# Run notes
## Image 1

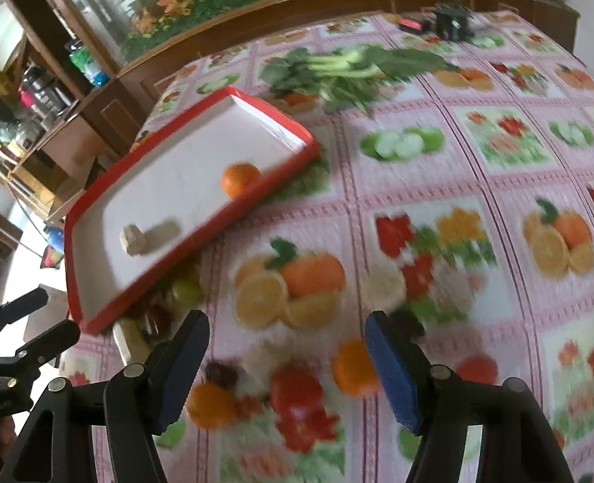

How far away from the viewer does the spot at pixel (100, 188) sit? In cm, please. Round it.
The spot at pixel (100, 188) lies at roughly 32 centimetres from the camera.
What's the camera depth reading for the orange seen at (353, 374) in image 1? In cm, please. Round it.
Measured from the camera, the orange seen at (353, 374) in image 1 is 14 centimetres away.
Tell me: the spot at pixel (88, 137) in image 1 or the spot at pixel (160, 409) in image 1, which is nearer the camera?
Measured from the camera, the closer of the spot at pixel (88, 137) in image 1 and the spot at pixel (160, 409) in image 1 is the spot at pixel (160, 409) in image 1.
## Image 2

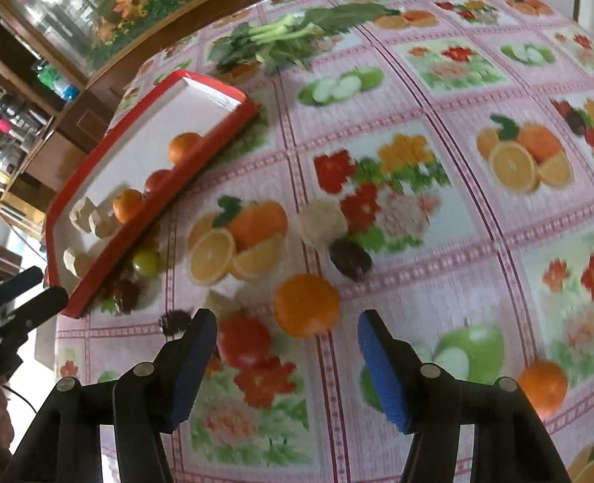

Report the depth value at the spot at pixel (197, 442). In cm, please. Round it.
The distance between the camera and the spot at pixel (197, 442) comes out to 15 centimetres.
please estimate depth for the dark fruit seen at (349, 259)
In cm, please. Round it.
The dark fruit seen at (349, 259) lies at roughly 16 centimetres from the camera.
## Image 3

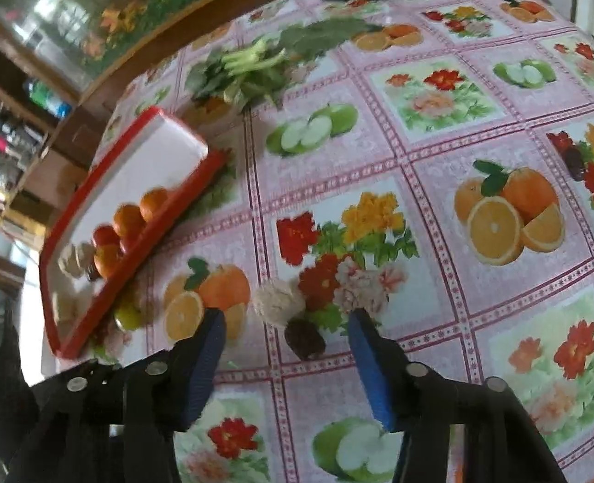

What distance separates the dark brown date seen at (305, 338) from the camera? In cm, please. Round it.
From the lens, the dark brown date seen at (305, 338) is about 16 centimetres away.
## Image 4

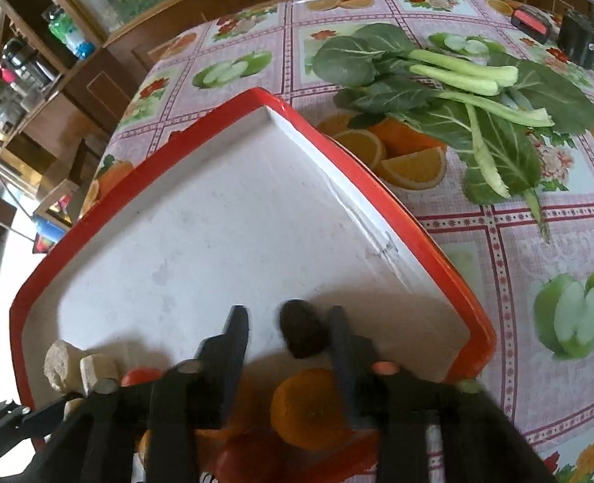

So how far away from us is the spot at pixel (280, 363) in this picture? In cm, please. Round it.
The range from the camera to the spot at pixel (280, 363) is 13 centimetres.
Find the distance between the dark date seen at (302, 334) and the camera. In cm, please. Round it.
The dark date seen at (302, 334) has a depth from the camera of 12 centimetres.
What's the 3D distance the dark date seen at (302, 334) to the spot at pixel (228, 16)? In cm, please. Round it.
The estimated distance from the spot at pixel (228, 16) to the dark date seen at (302, 334) is 41 centimetres.
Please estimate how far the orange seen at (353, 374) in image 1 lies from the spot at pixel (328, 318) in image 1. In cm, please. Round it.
From the orange seen at (353, 374) in image 1 to the spot at pixel (328, 318) in image 1 it is 5 centimetres.
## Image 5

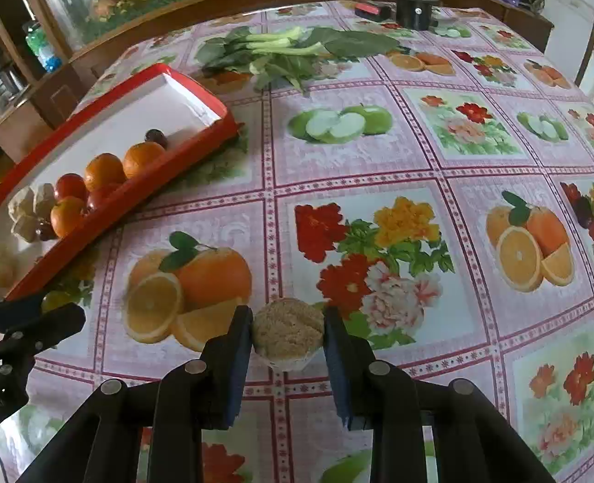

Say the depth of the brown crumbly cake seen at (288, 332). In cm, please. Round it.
The depth of the brown crumbly cake seen at (288, 332) is 10 centimetres.
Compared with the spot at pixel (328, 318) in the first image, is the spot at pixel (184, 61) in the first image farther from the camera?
Yes.
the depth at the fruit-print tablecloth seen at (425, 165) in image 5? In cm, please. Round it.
The fruit-print tablecloth seen at (425, 165) in image 5 has a depth from the camera of 18 centimetres.
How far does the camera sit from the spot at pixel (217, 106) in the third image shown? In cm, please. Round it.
The distance between the camera and the spot at pixel (217, 106) in the third image shown comes out to 31 centimetres.
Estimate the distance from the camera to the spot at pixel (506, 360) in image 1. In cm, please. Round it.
Looking through the camera, the spot at pixel (506, 360) in image 1 is about 14 centimetres away.
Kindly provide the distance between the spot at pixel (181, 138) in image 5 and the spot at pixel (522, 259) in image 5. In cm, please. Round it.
From the spot at pixel (181, 138) in image 5 to the spot at pixel (522, 259) in image 5 it is 28 centimetres.
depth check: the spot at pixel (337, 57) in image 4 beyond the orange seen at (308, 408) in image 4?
Yes.
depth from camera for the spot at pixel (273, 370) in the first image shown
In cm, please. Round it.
The camera depth at the spot at pixel (273, 370) in the first image shown is 16 centimetres.
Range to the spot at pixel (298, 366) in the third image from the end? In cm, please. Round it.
The distance from the camera to the spot at pixel (298, 366) in the third image from the end is 17 centimetres.
